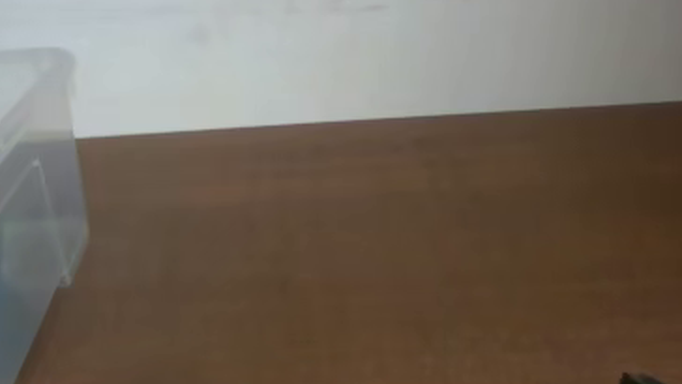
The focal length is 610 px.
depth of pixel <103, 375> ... 32.9 cm
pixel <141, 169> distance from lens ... 54.6 cm
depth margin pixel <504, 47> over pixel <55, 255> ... 21.4 cm
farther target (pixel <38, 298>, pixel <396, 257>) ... pixel <396, 257>
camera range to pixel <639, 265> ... 41.2 cm
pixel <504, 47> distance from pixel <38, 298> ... 46.3 cm
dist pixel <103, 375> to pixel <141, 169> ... 25.4 cm
